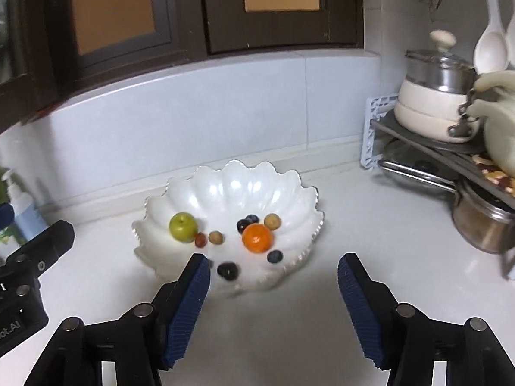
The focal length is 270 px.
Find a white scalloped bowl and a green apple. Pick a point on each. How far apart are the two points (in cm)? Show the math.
White scalloped bowl: at (223, 196), depth: about 48.2 cm
Green apple: at (182, 225), depth: about 38.6 cm
Difference across the image: about 6.2 cm
Depth difference = 48.2 - 38.6 = 9.6 cm
Straight-line distance = sqrt(difference across the image^2 + depth difference^2) = sqrt(6.2^2 + 9.6^2) = 11.4 cm
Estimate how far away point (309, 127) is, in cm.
54.4
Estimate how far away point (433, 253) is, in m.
0.358
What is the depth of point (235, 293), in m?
0.336
